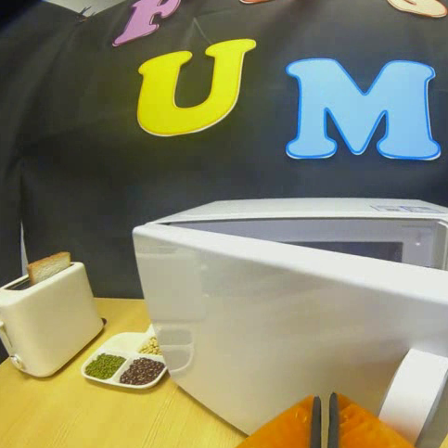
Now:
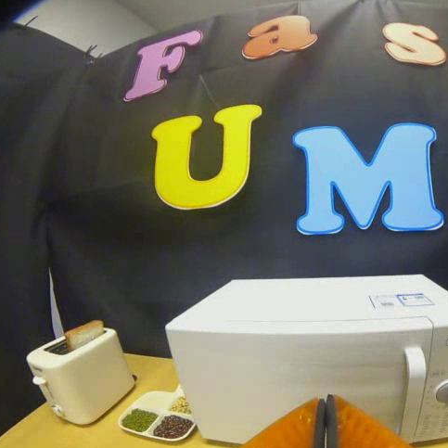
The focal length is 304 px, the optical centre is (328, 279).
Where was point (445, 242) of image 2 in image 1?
[441, 175]
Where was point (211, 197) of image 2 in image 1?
[196, 122]
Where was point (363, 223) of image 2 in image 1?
[356, 148]
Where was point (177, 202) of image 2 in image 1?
[159, 130]
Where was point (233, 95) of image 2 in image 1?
[227, 32]
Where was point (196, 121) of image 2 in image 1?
[186, 55]
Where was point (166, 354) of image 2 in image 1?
[139, 294]
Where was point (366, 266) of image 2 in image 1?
[359, 191]
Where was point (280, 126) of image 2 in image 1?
[274, 61]
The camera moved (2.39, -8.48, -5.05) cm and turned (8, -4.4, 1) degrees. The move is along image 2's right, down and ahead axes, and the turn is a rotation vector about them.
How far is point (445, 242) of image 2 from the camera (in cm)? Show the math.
In image 1: (441, 175)
Lens distortion: too large to triangulate
Depth ≈ 68.3 cm
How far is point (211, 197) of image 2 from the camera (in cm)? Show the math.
In image 1: (196, 122)
Lens distortion: too large to triangulate
Depth ≈ 69.5 cm
